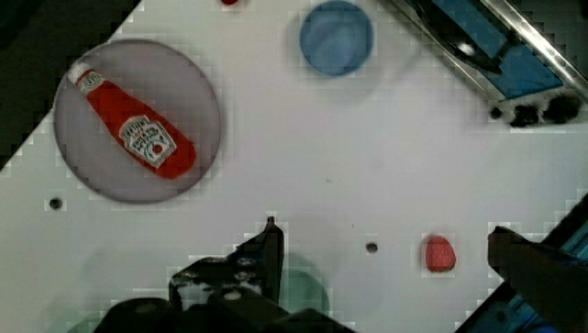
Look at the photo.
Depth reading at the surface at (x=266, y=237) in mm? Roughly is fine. 138 mm
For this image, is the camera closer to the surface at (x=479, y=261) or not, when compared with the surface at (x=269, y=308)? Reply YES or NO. NO
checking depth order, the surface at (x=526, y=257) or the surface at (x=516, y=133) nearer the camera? the surface at (x=526, y=257)
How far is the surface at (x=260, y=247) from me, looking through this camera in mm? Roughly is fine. 130 mm
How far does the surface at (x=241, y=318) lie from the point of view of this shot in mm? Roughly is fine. 90 mm
